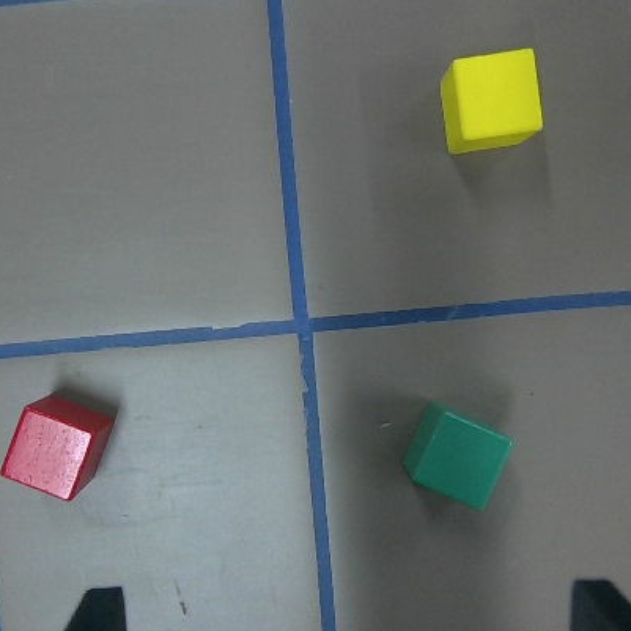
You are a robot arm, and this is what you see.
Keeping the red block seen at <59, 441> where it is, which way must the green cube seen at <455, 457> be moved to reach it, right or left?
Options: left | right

left

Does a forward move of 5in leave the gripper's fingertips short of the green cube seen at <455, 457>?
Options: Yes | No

Yes

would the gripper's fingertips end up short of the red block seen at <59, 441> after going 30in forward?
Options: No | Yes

No

